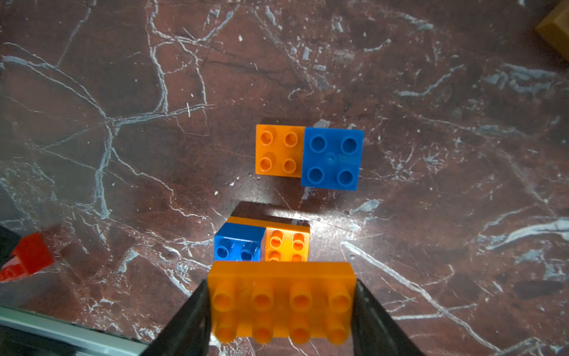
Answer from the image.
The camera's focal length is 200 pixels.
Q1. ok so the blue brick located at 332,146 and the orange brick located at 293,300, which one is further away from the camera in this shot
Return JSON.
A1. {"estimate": "blue brick"}

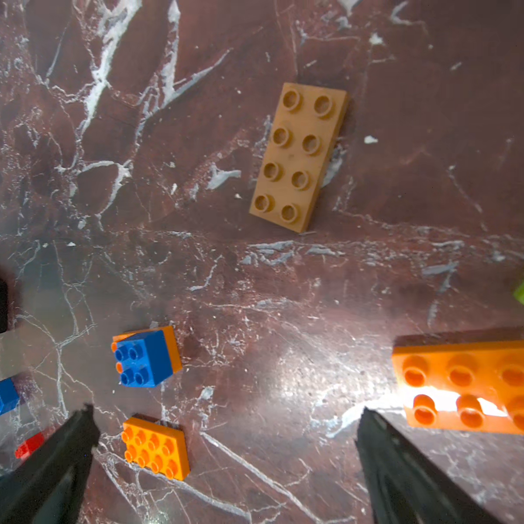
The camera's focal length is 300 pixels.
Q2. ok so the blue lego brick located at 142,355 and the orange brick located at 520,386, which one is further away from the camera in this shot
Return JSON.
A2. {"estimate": "blue lego brick"}

